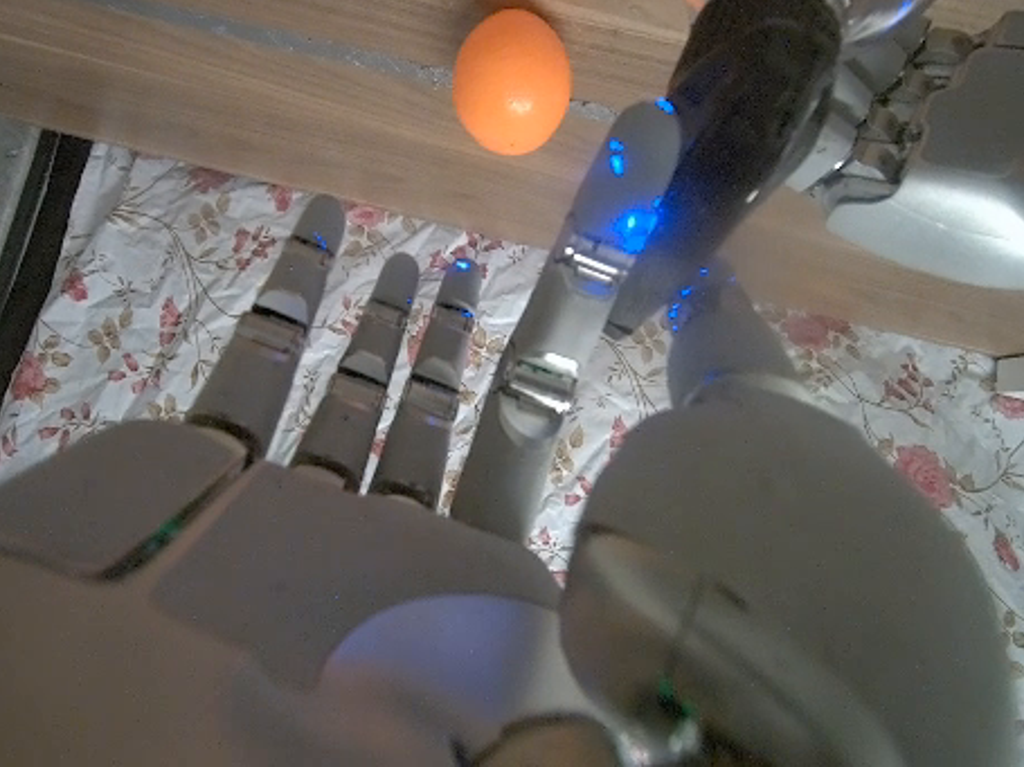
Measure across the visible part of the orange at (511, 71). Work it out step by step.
Physical size ~ 6.9 cm
Opposite edges: (453, 71), (570, 71)
Apparent size = 570 - 453 = 117 px
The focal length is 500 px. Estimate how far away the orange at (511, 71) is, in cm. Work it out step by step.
Depth = focal length * physical size / apparent size = 500 * 6.9 / 117 = 29.5 cm
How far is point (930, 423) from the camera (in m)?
0.597
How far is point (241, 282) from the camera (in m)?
0.619
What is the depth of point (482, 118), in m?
0.305
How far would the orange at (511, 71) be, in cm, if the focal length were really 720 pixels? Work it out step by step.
Depth = focal length * physical size / apparent size = 720 * 6.9 / 117 = 42.5 cm
